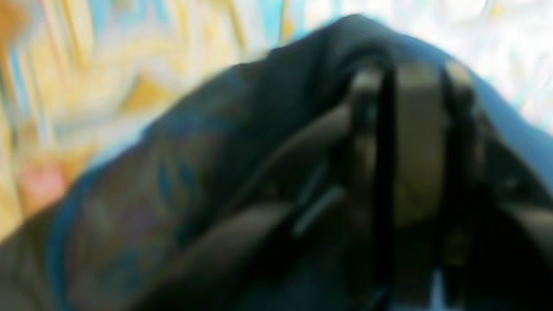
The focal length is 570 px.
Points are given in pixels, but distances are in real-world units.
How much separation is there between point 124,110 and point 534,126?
18.8 centimetres

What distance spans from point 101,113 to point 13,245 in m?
0.048

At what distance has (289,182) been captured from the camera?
89 millimetres

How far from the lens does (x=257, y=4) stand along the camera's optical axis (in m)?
0.233

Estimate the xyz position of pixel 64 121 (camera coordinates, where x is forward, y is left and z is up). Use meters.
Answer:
(0.205, 0.066, 0.011)

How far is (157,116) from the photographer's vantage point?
0.701ft

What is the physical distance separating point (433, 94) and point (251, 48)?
139 millimetres

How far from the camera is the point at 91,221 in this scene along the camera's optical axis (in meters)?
0.202

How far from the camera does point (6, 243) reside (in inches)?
7.65

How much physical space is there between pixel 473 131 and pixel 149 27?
153 mm

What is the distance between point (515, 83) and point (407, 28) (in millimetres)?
67

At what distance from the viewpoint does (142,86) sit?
0.214 meters

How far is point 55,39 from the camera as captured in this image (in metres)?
0.208

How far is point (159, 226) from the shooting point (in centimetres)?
20.7

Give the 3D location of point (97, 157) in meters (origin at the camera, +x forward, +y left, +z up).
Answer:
(0.205, 0.056, 0.000)

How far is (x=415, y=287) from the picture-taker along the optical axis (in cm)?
10.1

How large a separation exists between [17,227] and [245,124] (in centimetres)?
7.7

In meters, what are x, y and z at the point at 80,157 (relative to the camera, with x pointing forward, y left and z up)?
(0.204, 0.061, 0.000)
